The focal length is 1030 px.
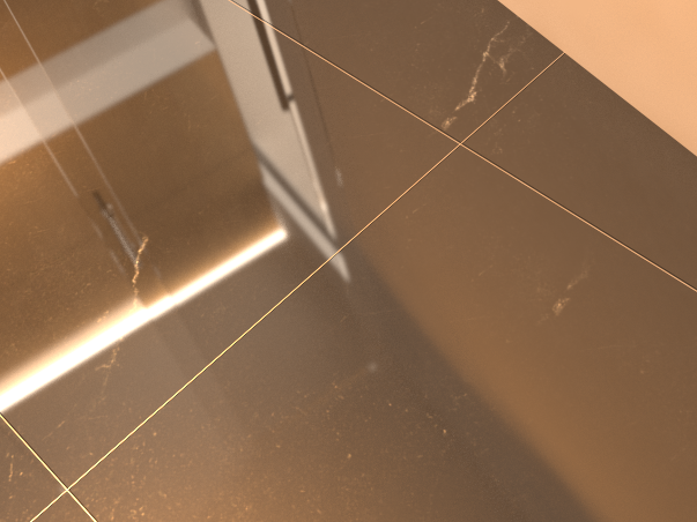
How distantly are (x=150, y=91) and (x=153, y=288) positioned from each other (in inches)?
21.7

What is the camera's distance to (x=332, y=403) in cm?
180

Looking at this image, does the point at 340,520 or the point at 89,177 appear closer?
the point at 340,520

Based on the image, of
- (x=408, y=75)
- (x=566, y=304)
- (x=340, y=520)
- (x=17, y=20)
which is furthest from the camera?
(x=17, y=20)

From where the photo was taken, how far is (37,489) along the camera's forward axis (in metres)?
1.80

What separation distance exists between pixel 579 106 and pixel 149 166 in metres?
0.92

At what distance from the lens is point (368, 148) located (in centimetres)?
214

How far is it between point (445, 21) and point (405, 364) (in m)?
0.90

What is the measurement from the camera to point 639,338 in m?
1.77

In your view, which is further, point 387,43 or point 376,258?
point 387,43

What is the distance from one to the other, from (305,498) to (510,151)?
2.68ft

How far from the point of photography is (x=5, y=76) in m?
2.46

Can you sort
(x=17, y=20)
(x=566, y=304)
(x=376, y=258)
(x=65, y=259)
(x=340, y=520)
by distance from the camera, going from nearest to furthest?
1. (x=340, y=520)
2. (x=566, y=304)
3. (x=376, y=258)
4. (x=65, y=259)
5. (x=17, y=20)

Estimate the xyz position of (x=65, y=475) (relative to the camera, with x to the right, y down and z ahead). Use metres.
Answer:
(-0.49, 0.37, 1.81)

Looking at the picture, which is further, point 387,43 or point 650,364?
point 387,43

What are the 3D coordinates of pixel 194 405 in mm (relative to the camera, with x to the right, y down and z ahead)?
(-272, 258, 1847)

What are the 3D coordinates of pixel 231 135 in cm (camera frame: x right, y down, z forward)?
(-25, -27, 223)

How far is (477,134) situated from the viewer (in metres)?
2.11

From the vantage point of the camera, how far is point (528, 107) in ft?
6.98

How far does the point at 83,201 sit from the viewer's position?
2.19m

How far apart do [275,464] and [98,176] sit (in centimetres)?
81

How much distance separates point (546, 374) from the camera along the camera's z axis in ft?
5.77

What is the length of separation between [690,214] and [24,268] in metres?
1.31
